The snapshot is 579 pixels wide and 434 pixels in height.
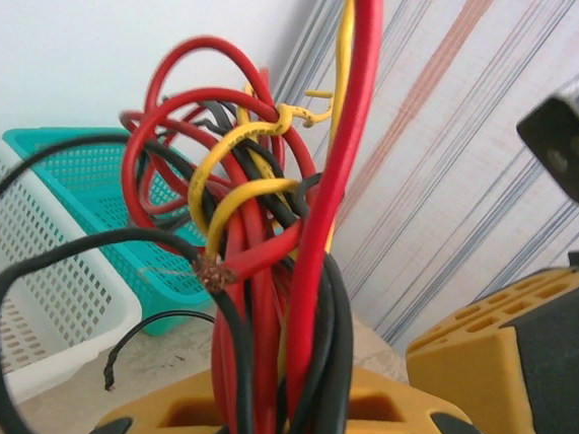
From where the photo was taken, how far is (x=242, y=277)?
0.234 feet

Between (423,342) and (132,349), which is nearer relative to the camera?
(423,342)

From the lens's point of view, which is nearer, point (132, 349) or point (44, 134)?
point (132, 349)

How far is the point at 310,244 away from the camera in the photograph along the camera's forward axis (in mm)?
64

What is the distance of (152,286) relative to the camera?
39.7 cm

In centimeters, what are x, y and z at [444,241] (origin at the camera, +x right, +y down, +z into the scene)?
(27.4, 4.4, 70.8)

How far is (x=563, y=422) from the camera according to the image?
10.9 centimetres

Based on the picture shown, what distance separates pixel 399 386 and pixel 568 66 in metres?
0.70

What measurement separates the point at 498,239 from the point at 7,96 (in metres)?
0.78

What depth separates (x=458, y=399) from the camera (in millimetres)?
125

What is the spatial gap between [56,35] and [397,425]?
64.7 cm

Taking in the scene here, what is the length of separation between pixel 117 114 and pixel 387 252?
0.56 meters

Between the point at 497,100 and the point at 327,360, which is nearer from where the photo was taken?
the point at 327,360

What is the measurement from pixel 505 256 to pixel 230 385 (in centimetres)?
69.4

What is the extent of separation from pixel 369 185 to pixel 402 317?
263 millimetres

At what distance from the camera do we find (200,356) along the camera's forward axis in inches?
18.90

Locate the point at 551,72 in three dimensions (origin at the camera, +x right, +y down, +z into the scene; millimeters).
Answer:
(391, -216, 606)

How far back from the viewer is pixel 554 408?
11.0cm

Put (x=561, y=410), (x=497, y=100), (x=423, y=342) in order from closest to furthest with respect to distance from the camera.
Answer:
1. (x=561, y=410)
2. (x=423, y=342)
3. (x=497, y=100)

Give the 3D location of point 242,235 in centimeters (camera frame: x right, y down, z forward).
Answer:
(-1.0, 0.4, 8.2)

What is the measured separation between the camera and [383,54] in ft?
2.44

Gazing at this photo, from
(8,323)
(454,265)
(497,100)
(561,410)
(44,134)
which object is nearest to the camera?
(561,410)

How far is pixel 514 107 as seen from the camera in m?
0.64
